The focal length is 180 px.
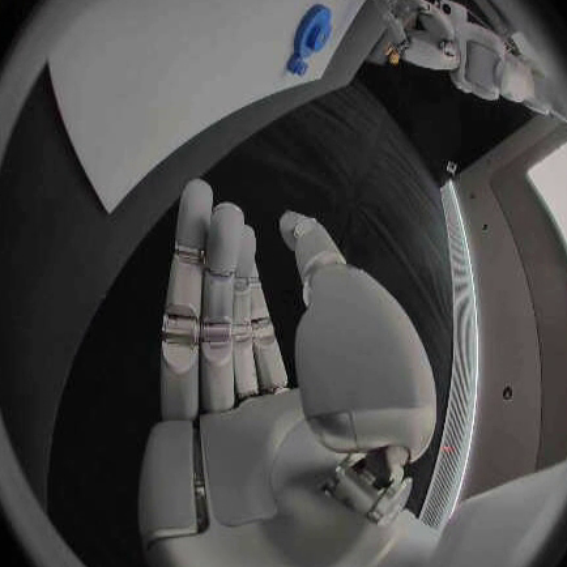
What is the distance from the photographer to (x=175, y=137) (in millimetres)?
111

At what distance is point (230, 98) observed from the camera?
0.135 meters

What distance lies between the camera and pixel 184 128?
0.372ft

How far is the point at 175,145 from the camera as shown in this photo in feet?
0.384

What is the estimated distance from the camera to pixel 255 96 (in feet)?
0.541

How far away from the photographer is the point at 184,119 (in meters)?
0.106

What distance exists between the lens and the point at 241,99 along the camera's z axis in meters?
0.150
